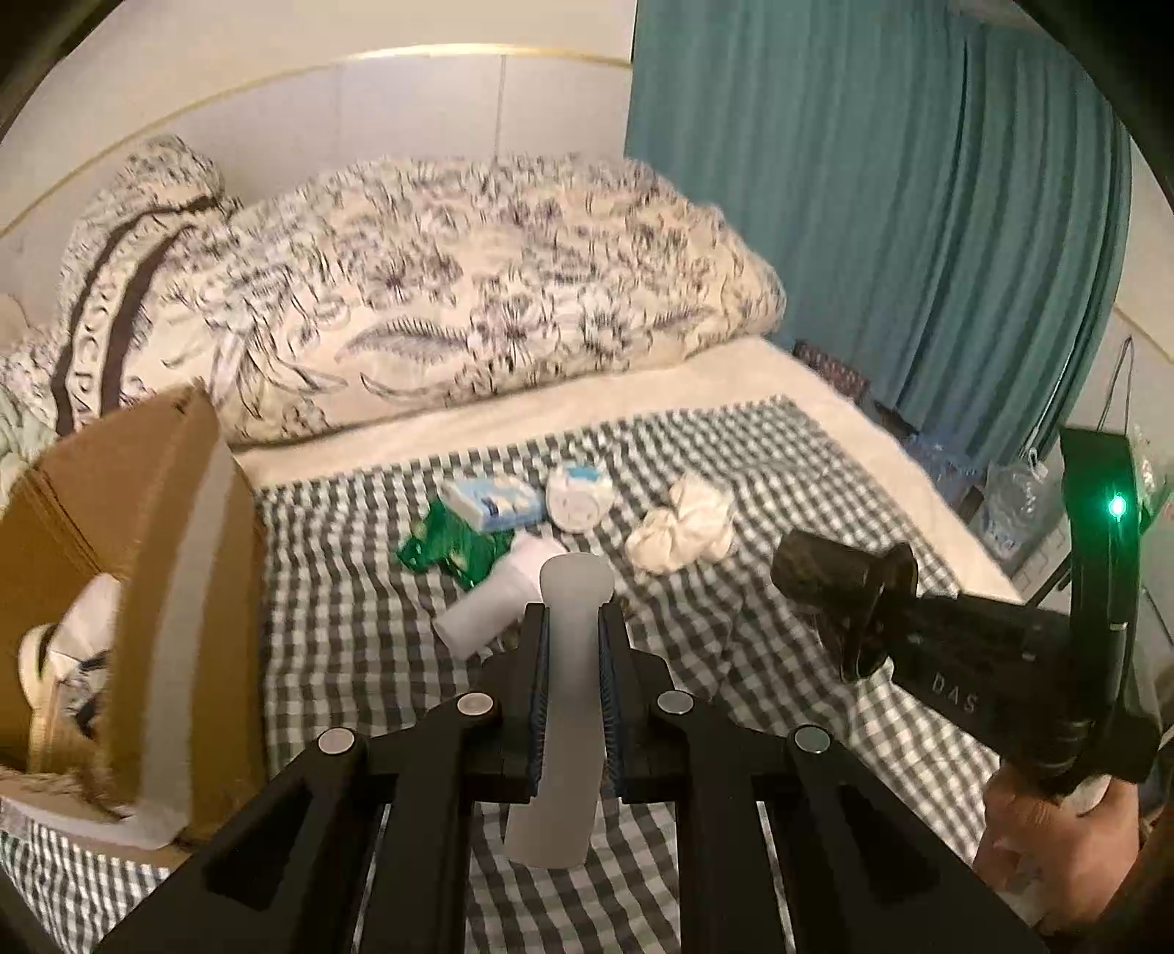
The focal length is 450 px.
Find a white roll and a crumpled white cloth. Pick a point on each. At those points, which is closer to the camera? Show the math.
White roll: at (489, 605), depth: about 27.5 cm
Crumpled white cloth: at (681, 528), depth: about 32.4 cm
Comparison: 27.5 < 32.4
Answer: white roll
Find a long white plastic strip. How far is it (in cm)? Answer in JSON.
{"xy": [574, 580], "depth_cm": 13.9}
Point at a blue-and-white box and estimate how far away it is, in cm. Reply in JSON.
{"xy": [492, 504], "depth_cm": 32.2}
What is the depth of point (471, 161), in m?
0.558
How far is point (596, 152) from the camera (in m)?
0.911
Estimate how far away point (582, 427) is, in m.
0.462
